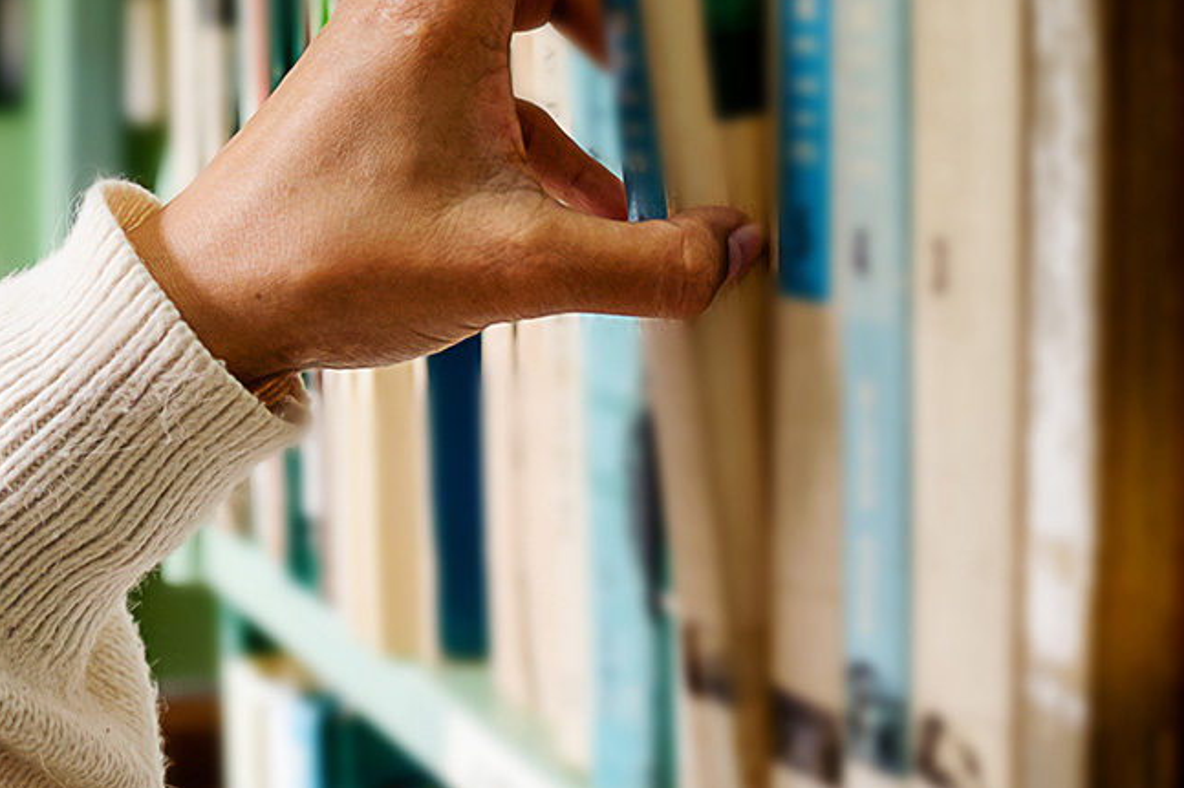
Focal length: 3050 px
camera to the book at <1113, 275> distance pls
A rough figure will do. Say it as you would aloud. Answer: Fifty-eight centimetres
What is the true 3D distance from the white book at <555, 479> to the ribbed sweater cuff at <70, 432>? A rough figure will do. Say it as you would aloud. Answer: Twenty-four centimetres
The teal book spine at <615, 386> and the ribbed sweater cuff: which is further from the camera? Answer: The teal book spine
